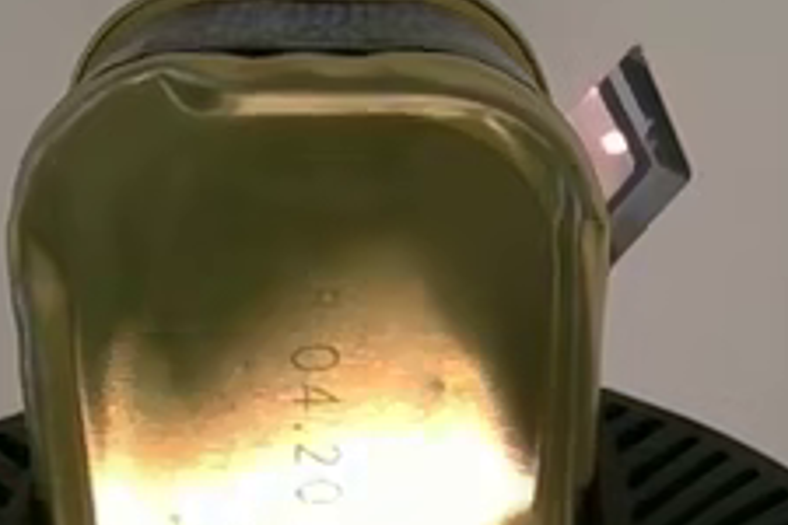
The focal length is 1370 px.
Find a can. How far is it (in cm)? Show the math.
Position in the image: (313, 512)
Endpoints: (39, 481), (588, 466)
Size in the image = √((588 − 39)² + (481 − 466)²) = 549 px
Actual size ≈ 4.6 cm
Depth = focal length × actual size ÷ size in the image = 1370 × 4.6 ÷ 549 = 11.5 cm
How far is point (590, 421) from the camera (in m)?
0.116
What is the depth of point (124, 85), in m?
0.103
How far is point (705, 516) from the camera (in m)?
0.112
